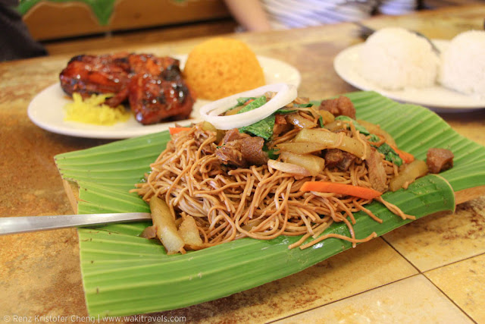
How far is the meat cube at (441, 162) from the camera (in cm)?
31.0
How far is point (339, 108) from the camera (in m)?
0.33
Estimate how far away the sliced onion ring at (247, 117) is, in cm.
28.3
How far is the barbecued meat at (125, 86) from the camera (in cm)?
42.3
